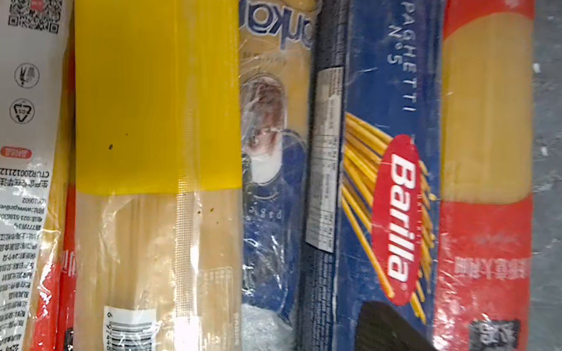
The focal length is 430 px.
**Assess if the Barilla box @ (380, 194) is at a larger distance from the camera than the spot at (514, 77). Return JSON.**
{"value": false}

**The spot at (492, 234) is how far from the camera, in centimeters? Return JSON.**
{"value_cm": 30.5}

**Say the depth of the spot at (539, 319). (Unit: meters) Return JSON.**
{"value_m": 0.370}

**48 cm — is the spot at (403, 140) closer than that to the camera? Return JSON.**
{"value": true}

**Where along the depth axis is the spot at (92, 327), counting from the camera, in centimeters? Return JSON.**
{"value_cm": 18.9}

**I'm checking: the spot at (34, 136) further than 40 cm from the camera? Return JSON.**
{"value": false}

